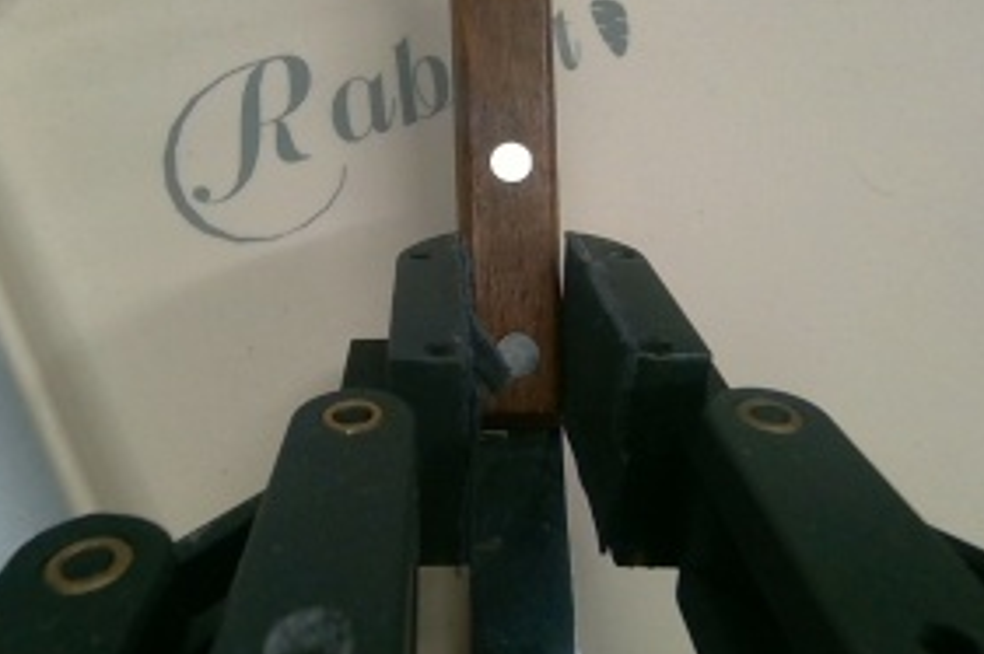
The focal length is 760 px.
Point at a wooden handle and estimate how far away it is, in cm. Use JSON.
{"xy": [502, 134], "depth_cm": 10.1}
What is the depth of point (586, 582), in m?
0.117
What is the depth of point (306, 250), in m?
0.123
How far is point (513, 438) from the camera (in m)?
0.097
